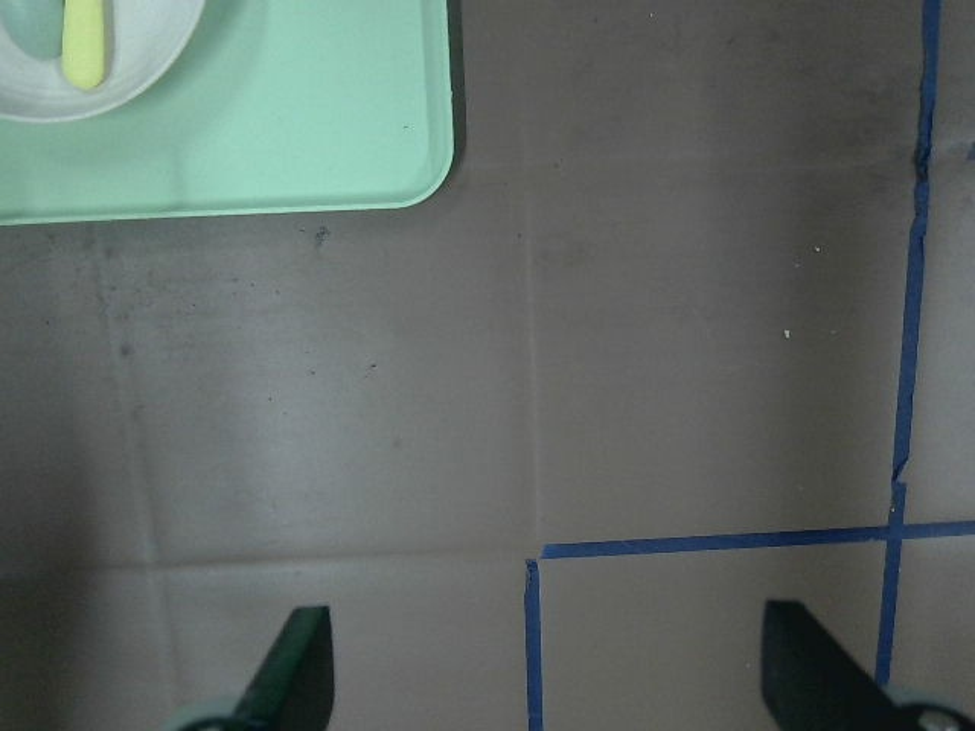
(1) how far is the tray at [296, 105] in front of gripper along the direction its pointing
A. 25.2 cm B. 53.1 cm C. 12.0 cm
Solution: A. 25.2 cm
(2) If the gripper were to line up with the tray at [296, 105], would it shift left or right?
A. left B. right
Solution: A. left
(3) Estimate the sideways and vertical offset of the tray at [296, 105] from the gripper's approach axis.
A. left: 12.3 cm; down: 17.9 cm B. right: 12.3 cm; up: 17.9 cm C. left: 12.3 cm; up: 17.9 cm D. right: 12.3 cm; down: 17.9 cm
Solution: C. left: 12.3 cm; up: 17.9 cm
